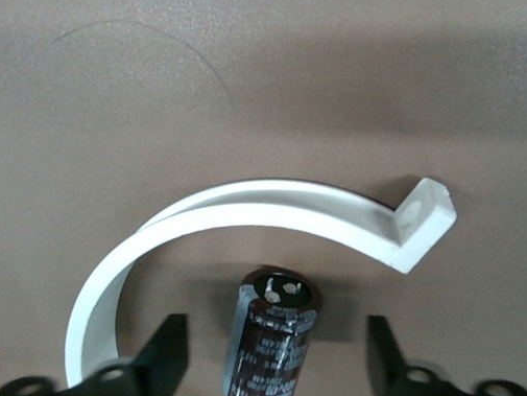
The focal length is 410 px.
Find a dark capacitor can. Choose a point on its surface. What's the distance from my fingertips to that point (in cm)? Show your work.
Where the fingertips would meet: at (276, 345), depth: about 16.4 cm
Dark capacitor can: at (272, 354), depth: about 13.8 cm
Ahead = object depth - fingertip depth = 13.8 - 16.4 = -2.6 cm
Right of the fingertips: about 0.0 cm
Down from the fingertips: about -0.7 cm
Distance = sqrt(ahead^2 + right^2 + down^2) = sqrt((-2.6)^2 + 0.0^2 + (-0.7)^2) = 2.7 cm
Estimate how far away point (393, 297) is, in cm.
15.8
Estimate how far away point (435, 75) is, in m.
0.13
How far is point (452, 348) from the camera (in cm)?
16.3
